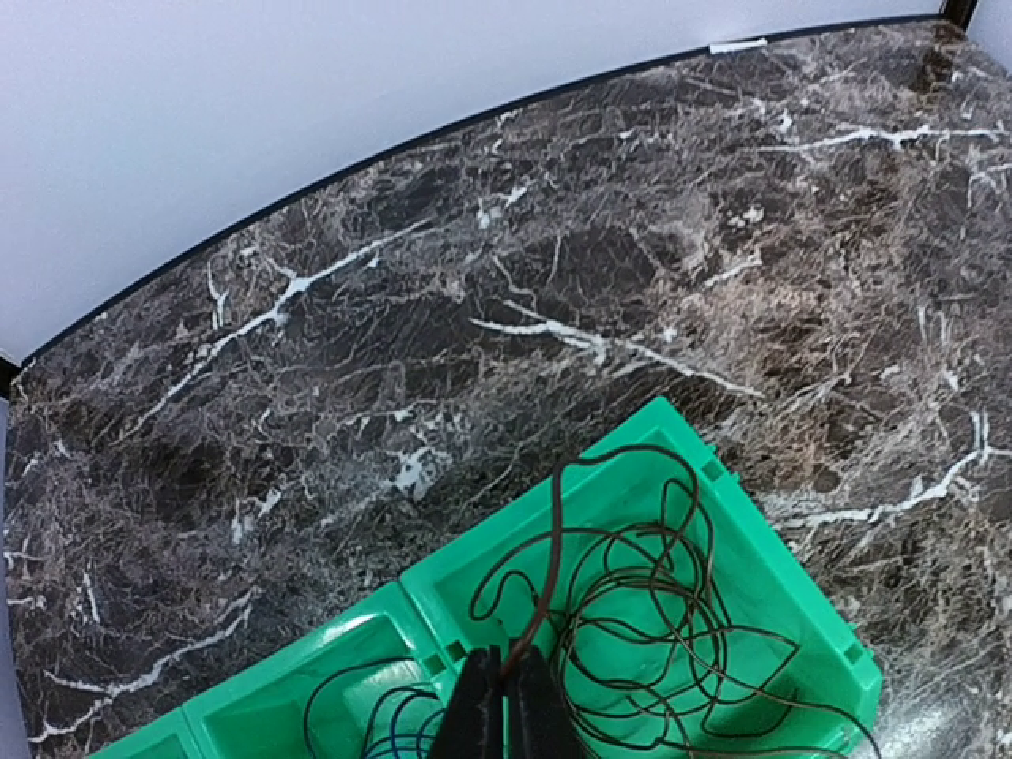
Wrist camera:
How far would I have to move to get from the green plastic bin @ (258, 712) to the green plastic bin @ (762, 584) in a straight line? 22.6 cm
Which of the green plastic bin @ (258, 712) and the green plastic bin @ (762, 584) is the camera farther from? the green plastic bin @ (258, 712)
